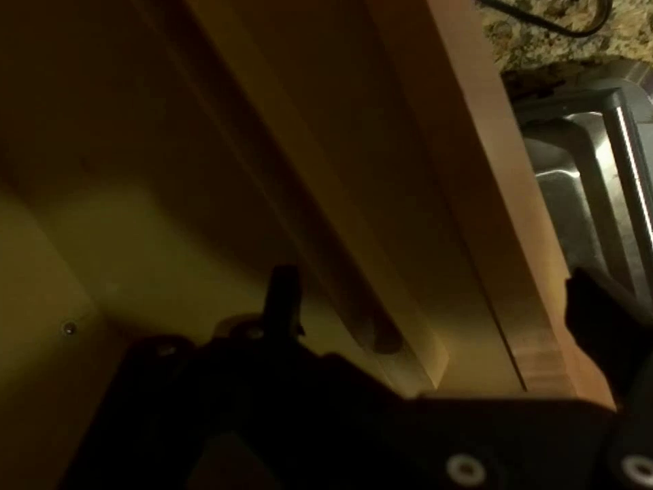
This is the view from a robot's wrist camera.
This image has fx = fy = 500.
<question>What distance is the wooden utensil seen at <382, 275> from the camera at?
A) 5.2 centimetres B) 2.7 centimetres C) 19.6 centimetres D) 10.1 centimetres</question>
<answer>C</answer>
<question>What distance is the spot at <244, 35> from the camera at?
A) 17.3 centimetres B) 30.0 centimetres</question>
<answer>A</answer>
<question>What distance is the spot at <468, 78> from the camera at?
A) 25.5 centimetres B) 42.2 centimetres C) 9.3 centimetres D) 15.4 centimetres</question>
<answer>D</answer>
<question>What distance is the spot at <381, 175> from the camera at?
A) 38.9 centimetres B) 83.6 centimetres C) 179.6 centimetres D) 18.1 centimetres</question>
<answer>D</answer>
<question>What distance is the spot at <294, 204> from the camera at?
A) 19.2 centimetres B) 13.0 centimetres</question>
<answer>A</answer>
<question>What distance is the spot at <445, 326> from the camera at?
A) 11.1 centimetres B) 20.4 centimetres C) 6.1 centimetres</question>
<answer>B</answer>
